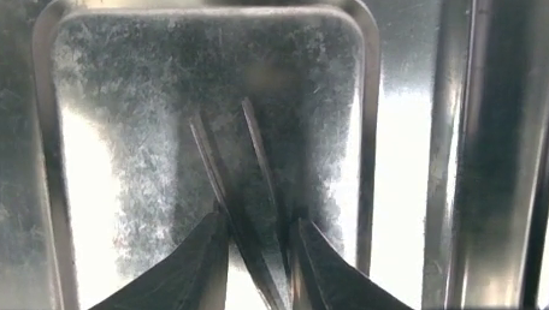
Query: I'd like the distance from the camera to the steel tray near (x=512, y=53).
Result: Approximately 129 millimeters
Query: What depth does the camera see the point at (x=171, y=82) at?
Result: Approximately 141 millimeters
Query: What distance is the point at (x=384, y=24) from the camera at?
Result: Approximately 135 millimeters
Query: How far from the camera would you say the point at (x=507, y=178) is?
Result: Approximately 140 millimeters
Query: So how far away from us is the point at (x=182, y=200) in this picture?
Result: Approximately 150 millimeters
Query: how far away is the point at (x=437, y=273) from the camera in this shot
Result: Approximately 154 millimeters
